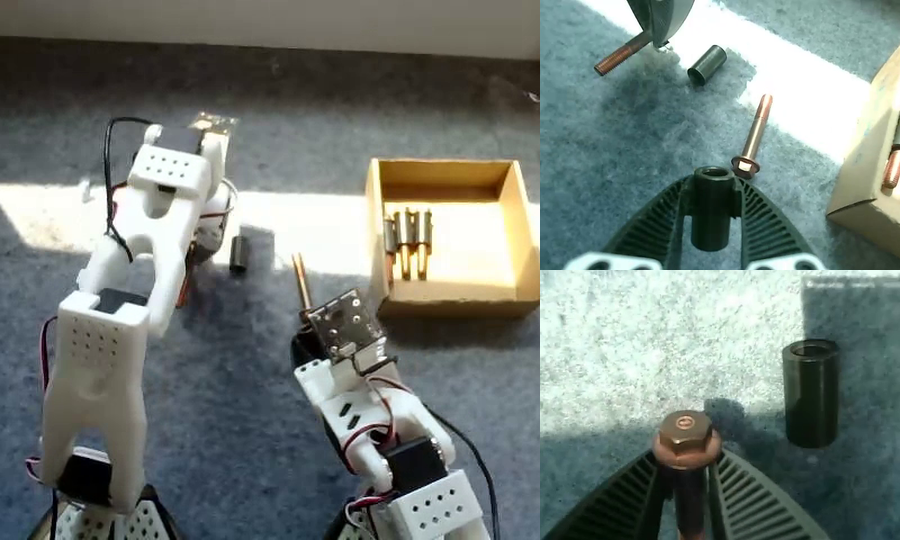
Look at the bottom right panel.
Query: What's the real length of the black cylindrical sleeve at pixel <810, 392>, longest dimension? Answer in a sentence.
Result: The overall length of the black cylindrical sleeve at pixel <810, 392> works out to 36 mm.
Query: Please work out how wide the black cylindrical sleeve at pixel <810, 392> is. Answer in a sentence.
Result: The black cylindrical sleeve at pixel <810, 392> measures 17 mm across.
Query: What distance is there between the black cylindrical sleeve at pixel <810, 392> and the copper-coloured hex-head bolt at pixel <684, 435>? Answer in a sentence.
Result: Between the black cylindrical sleeve at pixel <810, 392> and the copper-coloured hex-head bolt at pixel <684, 435>, the distance is 41 mm.
